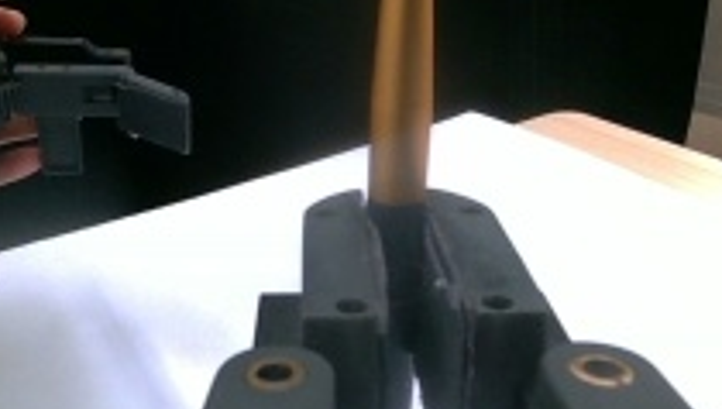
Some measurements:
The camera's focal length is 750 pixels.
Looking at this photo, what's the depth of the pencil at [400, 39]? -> Seen from the camera, the pencil at [400, 39] lies at a depth of 0.091 m.
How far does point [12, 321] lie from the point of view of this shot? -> The camera sees point [12, 321] at a depth of 0.415 m.
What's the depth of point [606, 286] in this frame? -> Point [606, 286] appears at a camera distance of 0.387 m.
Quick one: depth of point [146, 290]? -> Point [146, 290] is at a depth of 0.430 m.
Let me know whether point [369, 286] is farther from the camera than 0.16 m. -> No
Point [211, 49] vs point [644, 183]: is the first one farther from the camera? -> Yes
